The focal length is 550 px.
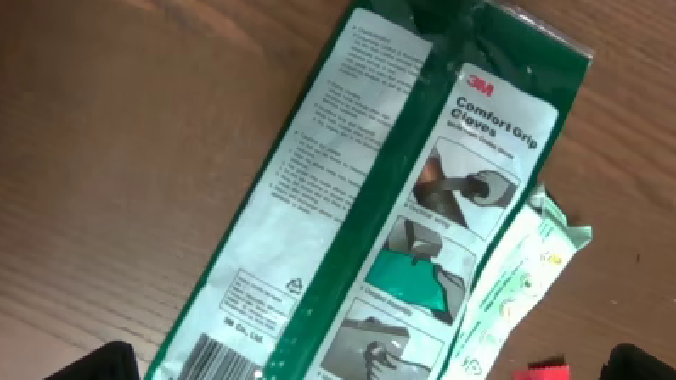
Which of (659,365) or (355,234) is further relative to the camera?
(355,234)

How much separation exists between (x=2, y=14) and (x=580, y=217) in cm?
34.5

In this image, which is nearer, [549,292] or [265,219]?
[265,219]

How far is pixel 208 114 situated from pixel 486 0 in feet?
0.563

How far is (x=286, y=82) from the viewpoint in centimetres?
31.3

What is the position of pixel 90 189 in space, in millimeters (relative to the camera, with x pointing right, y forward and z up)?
(-130, 297, 1)

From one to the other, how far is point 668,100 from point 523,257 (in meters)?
0.153

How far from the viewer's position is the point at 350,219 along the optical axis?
0.954 ft

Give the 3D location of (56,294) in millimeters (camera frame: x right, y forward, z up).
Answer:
(-145, 292, -54)

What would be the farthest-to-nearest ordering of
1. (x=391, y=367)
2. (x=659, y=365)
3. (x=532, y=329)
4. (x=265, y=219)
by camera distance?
(x=532, y=329) > (x=265, y=219) > (x=391, y=367) > (x=659, y=365)

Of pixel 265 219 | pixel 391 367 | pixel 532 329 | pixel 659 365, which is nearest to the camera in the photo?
pixel 659 365

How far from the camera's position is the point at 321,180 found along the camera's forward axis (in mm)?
297

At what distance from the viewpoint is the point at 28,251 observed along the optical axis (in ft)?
0.958

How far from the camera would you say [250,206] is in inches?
11.71

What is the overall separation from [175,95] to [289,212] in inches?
3.56

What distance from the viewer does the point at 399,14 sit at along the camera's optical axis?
30.9cm

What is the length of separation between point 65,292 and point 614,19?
360 mm

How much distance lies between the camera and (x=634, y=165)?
1.104 feet

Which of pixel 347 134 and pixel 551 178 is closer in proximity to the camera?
pixel 347 134

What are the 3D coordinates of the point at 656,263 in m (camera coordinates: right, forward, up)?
(0.199, 0.334, -0.046)

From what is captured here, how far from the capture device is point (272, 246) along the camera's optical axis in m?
0.292

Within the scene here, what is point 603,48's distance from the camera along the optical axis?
13.34 inches

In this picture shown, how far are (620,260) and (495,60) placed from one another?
5.80 inches
